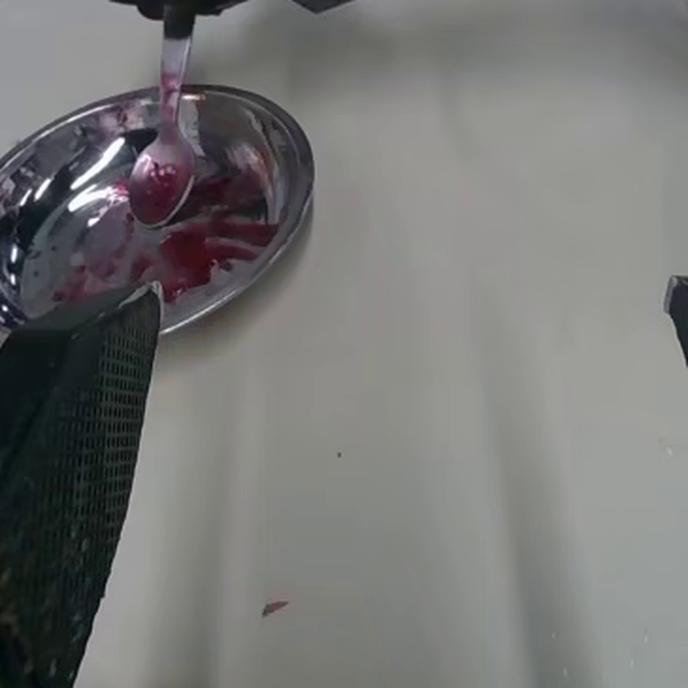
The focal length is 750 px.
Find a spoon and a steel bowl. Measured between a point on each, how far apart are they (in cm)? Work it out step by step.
Spoon: at (161, 178), depth ≈ 29.7 cm
Steel bowl: at (44, 234), depth ≈ 28.9 cm
Difference in the image plane ≈ 4.9 cm
Depth difference = 29.7 - 28.9 = 0.8 cm
Straight-line distance = √(difference in the image plane² + depth difference²) = √(4.9² + 0.8²) = 5.0 cm
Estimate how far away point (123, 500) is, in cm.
8.7
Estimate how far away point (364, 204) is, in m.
0.284
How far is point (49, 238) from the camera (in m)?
0.288
